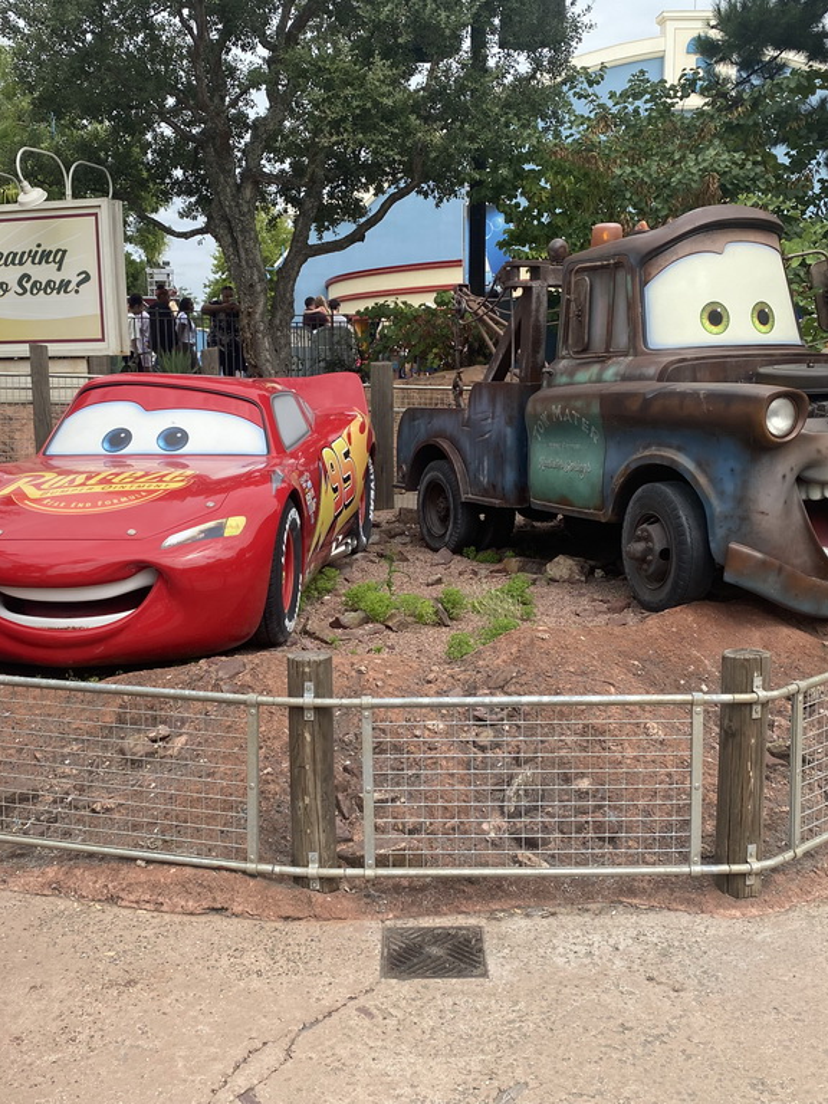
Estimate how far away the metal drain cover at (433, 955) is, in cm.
362.1
